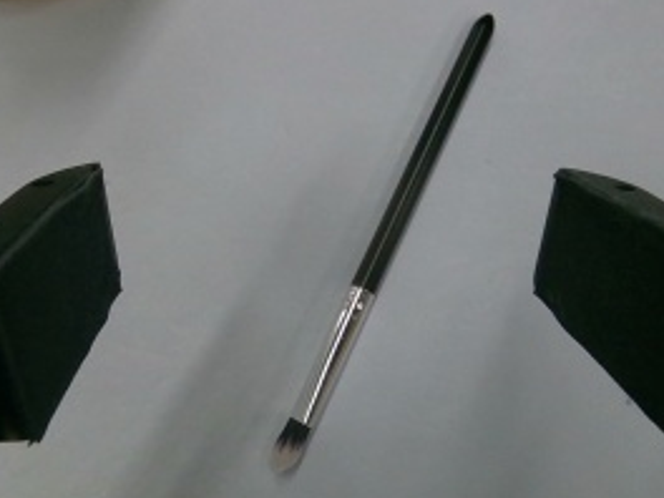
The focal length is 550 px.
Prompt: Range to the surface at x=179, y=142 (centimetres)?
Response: It's about 16.9 cm away.

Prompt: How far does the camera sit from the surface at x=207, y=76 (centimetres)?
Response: Maybe 17.6 cm.

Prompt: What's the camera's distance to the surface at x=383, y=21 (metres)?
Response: Looks like 0.185 m.

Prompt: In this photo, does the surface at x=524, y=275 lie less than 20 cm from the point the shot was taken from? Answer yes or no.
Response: yes

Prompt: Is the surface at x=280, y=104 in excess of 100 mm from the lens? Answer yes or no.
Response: yes

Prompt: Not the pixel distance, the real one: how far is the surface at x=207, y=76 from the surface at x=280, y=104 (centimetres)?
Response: Close to 2.6 cm.

